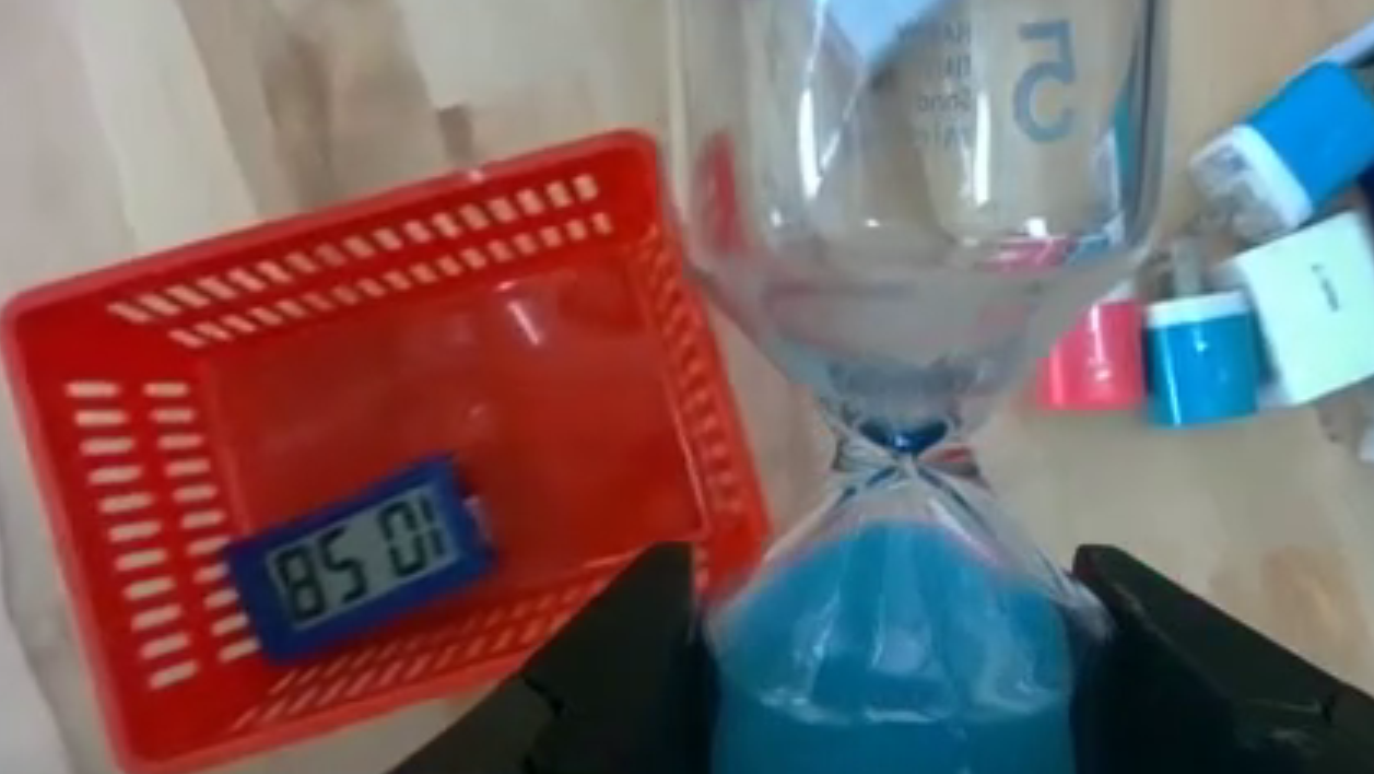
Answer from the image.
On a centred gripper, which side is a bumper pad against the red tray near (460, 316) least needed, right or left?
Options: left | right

right

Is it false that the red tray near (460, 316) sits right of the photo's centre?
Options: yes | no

yes

